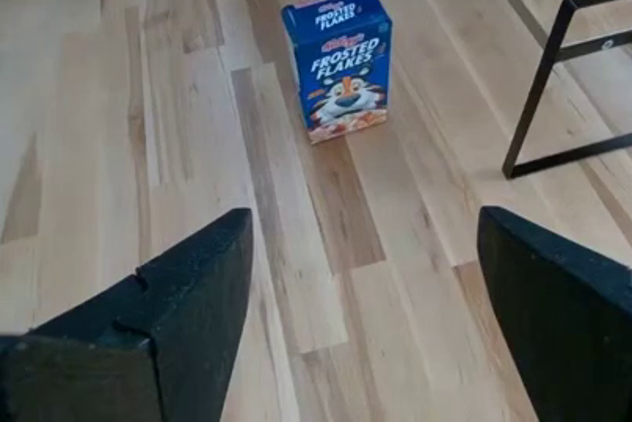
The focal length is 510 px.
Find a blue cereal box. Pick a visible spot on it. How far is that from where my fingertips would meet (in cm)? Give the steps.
Where the fingertips would meet: at (372, 227), depth ≈ 10.9 cm
Blue cereal box: at (336, 24), depth ≈ 36.0 cm
Ahead = object depth - fingertip depth = 36.0 - 10.9 = 25.1 cm
Right of the fingertips ≈ -0.1 cm
Down from the fingertips ≈ -10.1 cm
Straight-line distance = √(ahead² + right² + down²) = √(25.1² + (-0.1)² + (-10.1)²) = 27.1 cm
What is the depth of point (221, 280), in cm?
8.3
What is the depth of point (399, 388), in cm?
33.6
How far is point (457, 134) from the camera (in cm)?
44.9
